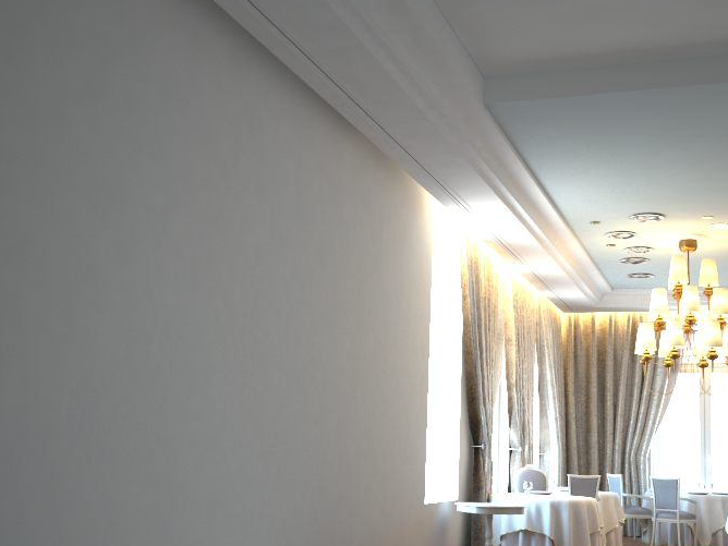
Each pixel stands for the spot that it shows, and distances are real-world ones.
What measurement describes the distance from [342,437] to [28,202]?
14.2 ft

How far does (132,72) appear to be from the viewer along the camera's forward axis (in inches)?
223

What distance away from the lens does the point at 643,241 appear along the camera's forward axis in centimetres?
1322

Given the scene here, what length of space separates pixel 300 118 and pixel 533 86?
80.0 inches

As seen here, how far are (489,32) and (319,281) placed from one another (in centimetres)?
242

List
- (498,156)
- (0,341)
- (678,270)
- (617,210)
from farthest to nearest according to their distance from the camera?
(678,270)
(617,210)
(498,156)
(0,341)

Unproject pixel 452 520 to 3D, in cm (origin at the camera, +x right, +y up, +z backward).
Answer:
(108, -300, -1161)

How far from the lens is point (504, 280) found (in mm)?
13947

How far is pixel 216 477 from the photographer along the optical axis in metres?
6.39

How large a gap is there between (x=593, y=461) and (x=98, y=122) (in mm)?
13948

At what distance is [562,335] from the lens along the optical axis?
721 inches

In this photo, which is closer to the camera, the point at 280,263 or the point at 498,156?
the point at 280,263

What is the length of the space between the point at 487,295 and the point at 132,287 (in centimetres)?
798

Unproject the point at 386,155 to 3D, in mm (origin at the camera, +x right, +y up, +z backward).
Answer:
(226, 1175, -9716)

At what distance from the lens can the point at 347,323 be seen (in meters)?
8.61

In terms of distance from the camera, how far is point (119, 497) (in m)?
5.39

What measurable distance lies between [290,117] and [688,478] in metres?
18.8

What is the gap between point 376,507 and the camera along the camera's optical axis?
917 cm

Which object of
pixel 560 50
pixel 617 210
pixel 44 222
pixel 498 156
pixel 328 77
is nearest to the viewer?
pixel 44 222

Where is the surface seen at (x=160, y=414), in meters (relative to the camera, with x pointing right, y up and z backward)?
(-1.22, -0.85, -5.80)

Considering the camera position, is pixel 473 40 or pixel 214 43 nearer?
pixel 214 43

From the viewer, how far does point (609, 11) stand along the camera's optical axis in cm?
710

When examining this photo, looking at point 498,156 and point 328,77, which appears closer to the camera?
point 328,77
